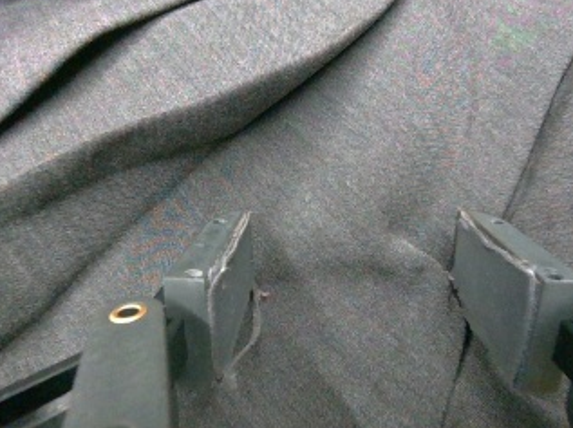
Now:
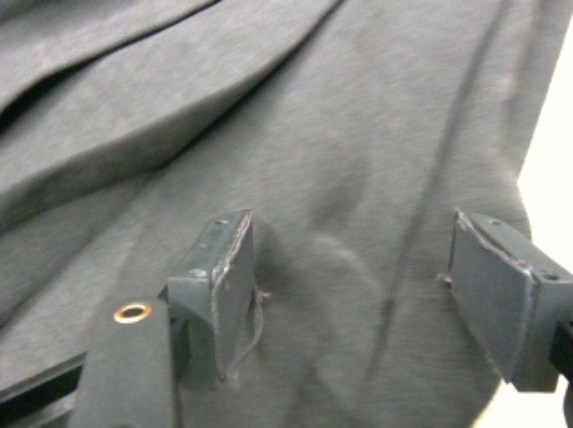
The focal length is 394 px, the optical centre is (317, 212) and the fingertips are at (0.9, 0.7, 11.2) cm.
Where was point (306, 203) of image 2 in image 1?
[382, 194]
